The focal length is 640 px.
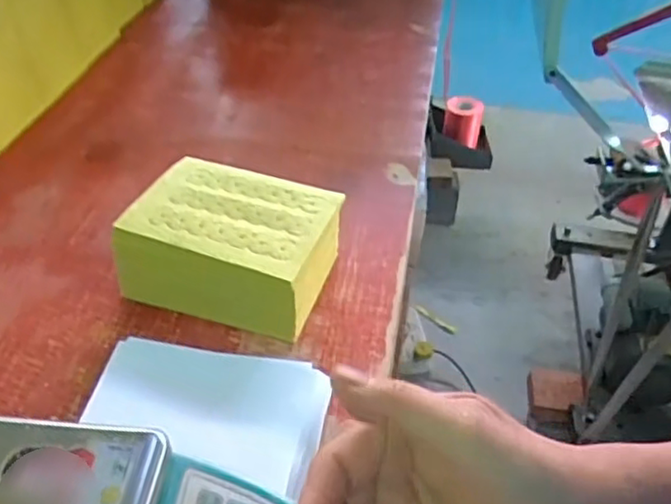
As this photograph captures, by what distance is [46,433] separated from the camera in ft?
1.129

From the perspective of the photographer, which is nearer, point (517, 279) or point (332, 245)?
point (332, 245)

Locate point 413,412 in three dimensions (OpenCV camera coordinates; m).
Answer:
(0.032, 0.066, 0.263)

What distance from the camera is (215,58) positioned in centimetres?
91.6

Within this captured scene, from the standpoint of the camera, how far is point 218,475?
0.363 meters

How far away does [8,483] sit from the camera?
323 millimetres

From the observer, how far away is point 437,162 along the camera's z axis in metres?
1.920

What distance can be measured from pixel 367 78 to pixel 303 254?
0.433 m

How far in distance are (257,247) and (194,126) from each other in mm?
323

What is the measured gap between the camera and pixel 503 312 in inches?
70.02

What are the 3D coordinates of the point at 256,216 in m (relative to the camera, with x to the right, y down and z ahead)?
(-0.065, -0.029, 0.523)

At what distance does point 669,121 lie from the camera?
131.1 centimetres

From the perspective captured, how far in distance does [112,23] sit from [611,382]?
1132 mm

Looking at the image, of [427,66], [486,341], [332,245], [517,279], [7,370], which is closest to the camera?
[7,370]

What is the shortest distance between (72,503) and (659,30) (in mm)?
1360

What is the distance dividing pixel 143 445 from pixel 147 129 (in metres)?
0.495

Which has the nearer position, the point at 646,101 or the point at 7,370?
the point at 7,370

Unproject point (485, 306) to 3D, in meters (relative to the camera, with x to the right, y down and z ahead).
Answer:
(0.419, 0.153, 1.789)

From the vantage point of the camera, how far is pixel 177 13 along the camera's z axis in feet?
3.284

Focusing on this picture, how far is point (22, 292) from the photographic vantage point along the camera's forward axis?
0.557m

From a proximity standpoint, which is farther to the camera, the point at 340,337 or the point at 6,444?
the point at 340,337

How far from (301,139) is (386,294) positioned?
24.7cm

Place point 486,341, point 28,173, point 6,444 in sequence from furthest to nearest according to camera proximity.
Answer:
point 486,341 > point 28,173 > point 6,444
